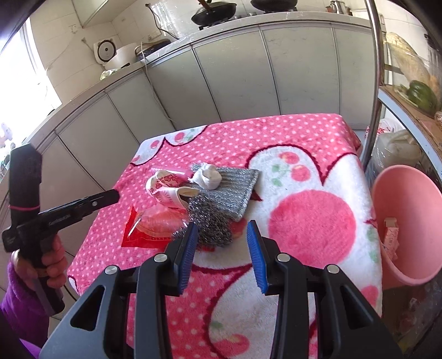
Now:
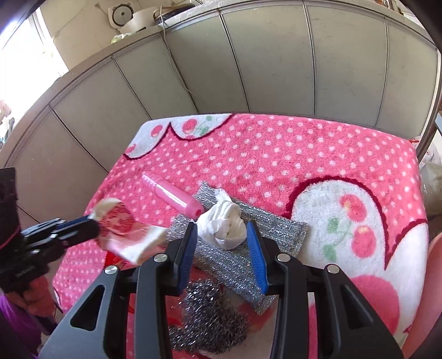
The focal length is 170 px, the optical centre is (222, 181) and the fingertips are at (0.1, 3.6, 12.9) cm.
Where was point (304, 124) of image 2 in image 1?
[254, 121]
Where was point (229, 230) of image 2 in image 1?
[210, 176]
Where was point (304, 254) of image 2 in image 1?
[259, 185]
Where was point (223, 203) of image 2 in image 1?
[205, 165]
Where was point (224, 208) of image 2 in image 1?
[206, 167]
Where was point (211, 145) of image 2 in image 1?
[196, 145]
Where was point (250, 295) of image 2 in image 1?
[229, 211]
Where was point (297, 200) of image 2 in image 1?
[251, 161]
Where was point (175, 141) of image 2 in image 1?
[170, 148]
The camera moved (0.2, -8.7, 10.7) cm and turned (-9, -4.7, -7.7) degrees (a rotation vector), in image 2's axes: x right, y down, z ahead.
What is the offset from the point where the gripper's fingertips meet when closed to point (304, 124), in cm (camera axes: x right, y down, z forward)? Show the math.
In image 1: (254, 121)
Lens distortion: too large to triangulate
Depth ≈ 19.9 cm
Right of the camera ≈ 11.0 cm
Down from the camera ≈ -7.6 cm
Offset = (right, down, depth) - fingertips = (11.0, -7.6, 19.9) - (0.1, 3.6, 12.9) = (10.9, -11.2, 7.0) cm
Between the fingers? no
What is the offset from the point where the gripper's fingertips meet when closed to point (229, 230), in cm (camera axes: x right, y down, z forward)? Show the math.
In image 1: (210, 176)
Lens distortion: small
With the camera's turn undone = (210, 176) rotated by (9, 4.7, 7.7) degrees = (226, 148)
Parallax in y = 148 - 230 = -82 px
Pixels from centre = 148 - 181 = -33 px
Depth = (focal length · move down - pixels from centre · move ahead) / parallax = (170 · (-8.7) - (-33) · 10.7) / (-82) = (-1479 - (-353.1)) / (-82) = -1125.9 / (-82) = 13.7 cm
Right of the camera = (x - centre x) · depth / focal length = (229 - 222) · 13.7 / 170 = 0.6 cm
Down from the camera = (y - centre y) · depth / focal length = (230 - 181) · 13.7 / 170 = 3.9 cm
Offset = (right, down, depth) - fingertips = (0.6, 3.9, 13.7) - (0.1, 3.6, 12.9) = (0.5, 0.3, 0.8) cm
Between the fingers? maybe
